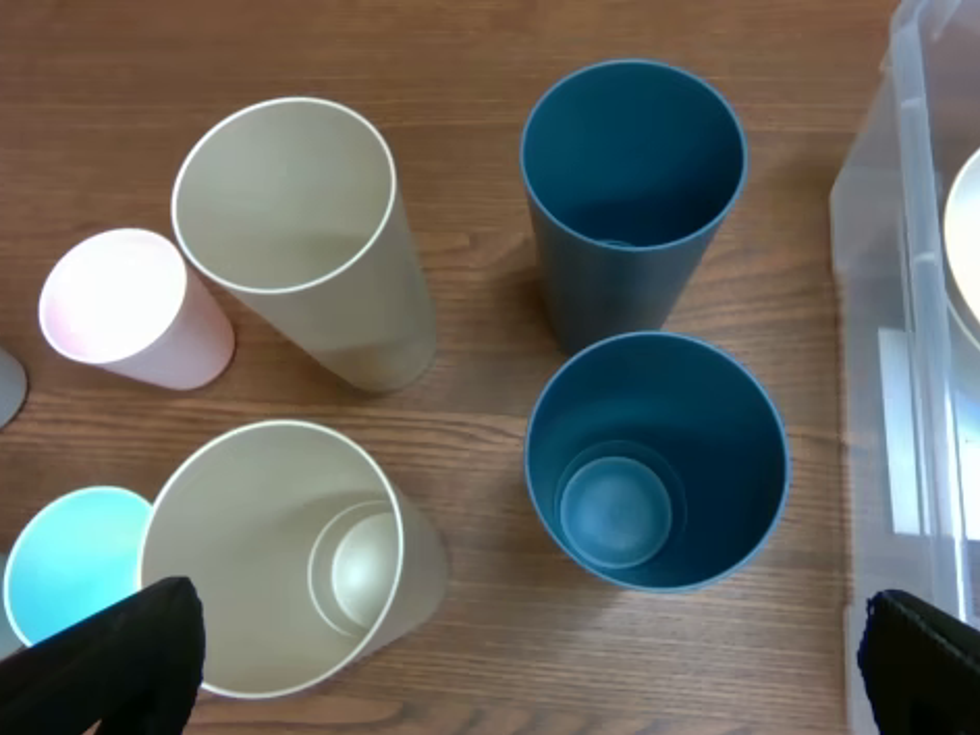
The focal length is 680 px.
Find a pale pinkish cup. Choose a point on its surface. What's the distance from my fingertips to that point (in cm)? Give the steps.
Where the fingertips would meet: pixel (532, 614), depth ≈ 9.5 cm
Pale pinkish cup: pixel (131, 318), depth ≈ 36.5 cm
Forward = object depth − fingertip depth = 36.5 − 9.5 = 27.0 cm
Right of the fingertips ≈ -22.2 cm
Down from the fingertips ≈ -6.5 cm
Distance = √(forward² + right² + down²) = √(27.0² + (-22.2)² + (-6.5)²) = 35.6 cm
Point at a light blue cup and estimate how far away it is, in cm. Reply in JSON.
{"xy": [71, 569], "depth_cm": 33.7}
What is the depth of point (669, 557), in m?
0.334
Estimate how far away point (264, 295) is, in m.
0.255
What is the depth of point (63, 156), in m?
0.476
